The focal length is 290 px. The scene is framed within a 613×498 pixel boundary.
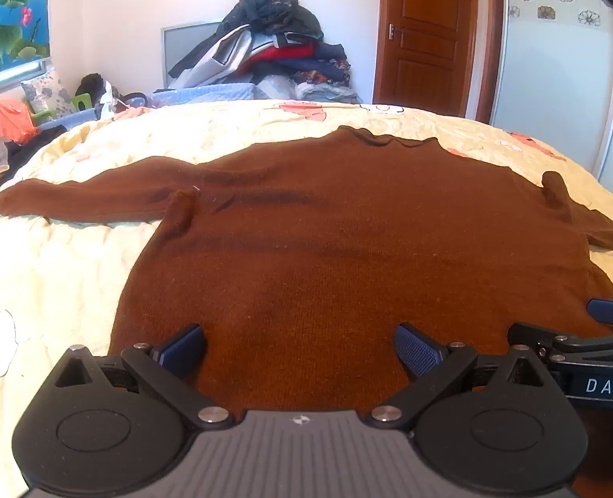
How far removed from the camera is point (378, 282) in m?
0.202

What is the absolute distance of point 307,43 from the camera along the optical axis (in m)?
1.571

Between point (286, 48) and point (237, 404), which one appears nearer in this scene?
point (237, 404)

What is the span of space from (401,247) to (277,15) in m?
1.942

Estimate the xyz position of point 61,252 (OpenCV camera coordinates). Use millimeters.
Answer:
(-244, 1, 219)

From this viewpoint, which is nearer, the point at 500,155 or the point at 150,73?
the point at 500,155

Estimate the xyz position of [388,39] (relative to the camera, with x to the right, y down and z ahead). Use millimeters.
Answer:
(656, -1677, 1851)

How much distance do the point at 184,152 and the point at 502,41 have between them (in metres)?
1.554

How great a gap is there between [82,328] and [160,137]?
0.412 m

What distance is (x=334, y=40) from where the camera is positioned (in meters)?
1.875

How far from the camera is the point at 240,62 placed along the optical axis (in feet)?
4.884

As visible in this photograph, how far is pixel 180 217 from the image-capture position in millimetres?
246

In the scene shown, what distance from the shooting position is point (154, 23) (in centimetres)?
166.3

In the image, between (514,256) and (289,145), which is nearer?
(514,256)

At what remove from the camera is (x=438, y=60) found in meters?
1.930

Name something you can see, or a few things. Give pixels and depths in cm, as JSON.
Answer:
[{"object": "brown knit sweater", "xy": [324, 239], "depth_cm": 23.5}, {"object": "wooden door", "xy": [426, 49], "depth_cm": 188.4}, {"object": "pale yellow quilt", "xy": [68, 270], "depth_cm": 20.2}]

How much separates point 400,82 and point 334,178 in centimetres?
230.4

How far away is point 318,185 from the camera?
0.302 meters
